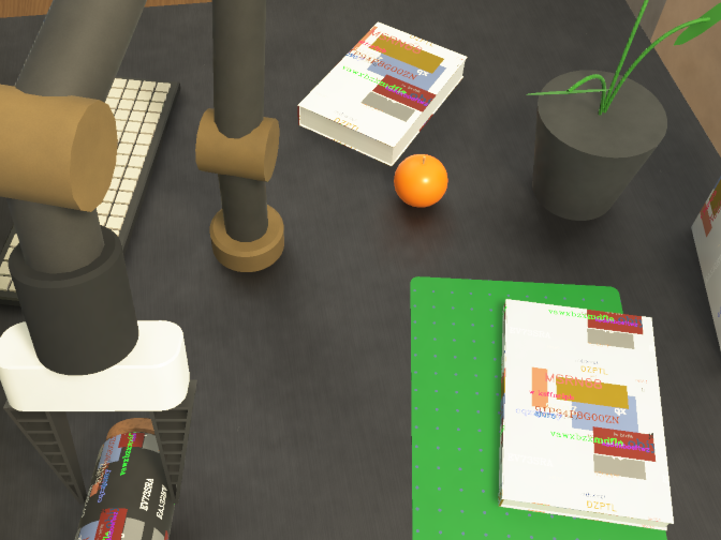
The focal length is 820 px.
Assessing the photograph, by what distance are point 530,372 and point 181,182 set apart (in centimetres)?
45.7

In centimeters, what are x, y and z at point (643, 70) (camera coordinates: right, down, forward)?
(38.3, -27.2, 112.9)

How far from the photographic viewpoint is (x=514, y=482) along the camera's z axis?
2.439 feet

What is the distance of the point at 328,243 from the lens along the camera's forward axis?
36.33 inches

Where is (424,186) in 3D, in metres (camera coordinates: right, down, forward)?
(0.071, -0.093, 0.919)

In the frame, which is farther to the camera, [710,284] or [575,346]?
[710,284]

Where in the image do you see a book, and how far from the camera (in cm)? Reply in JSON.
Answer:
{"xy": [582, 416], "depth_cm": 78.7}

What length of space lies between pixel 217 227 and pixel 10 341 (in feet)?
1.21

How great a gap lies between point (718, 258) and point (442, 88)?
388 mm

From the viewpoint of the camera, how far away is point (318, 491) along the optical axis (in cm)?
74.9

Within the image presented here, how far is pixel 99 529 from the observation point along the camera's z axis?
58.7 centimetres

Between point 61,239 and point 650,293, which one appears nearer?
point 61,239

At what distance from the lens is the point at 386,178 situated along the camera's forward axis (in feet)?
3.24

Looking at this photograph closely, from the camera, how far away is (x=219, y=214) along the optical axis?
2.937 ft

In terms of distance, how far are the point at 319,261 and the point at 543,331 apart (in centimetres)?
25.1

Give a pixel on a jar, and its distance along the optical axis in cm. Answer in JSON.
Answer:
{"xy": [128, 488], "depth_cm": 61.5}

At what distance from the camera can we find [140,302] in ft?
2.83

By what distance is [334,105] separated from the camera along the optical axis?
3.318ft

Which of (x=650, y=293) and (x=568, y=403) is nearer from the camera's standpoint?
(x=568, y=403)
